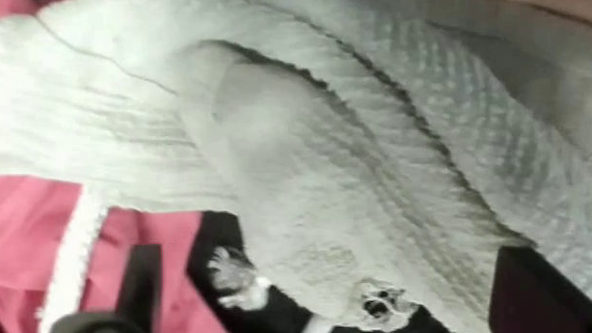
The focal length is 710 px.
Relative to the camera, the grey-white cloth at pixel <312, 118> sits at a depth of 19.1 cm.
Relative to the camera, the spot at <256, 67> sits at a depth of 20.2 cm.
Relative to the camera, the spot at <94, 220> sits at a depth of 28.0 cm.
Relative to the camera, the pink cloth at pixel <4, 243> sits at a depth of 28.8 cm.
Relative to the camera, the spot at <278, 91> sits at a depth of 19.5 cm.
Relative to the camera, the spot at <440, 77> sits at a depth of 18.5 cm.
